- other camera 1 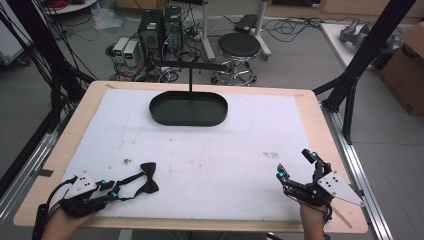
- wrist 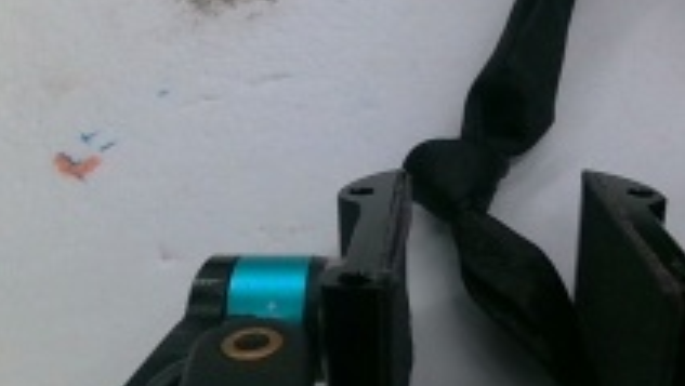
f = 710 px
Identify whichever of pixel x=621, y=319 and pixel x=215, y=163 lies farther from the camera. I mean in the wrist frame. Pixel x=215, y=163
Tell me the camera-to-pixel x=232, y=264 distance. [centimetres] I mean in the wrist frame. 8.4 centimeters
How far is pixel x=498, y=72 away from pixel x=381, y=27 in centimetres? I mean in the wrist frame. 3.0 centimeters
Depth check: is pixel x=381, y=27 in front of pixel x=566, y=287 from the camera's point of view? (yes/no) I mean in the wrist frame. No
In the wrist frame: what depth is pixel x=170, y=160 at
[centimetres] 13.7 centimeters
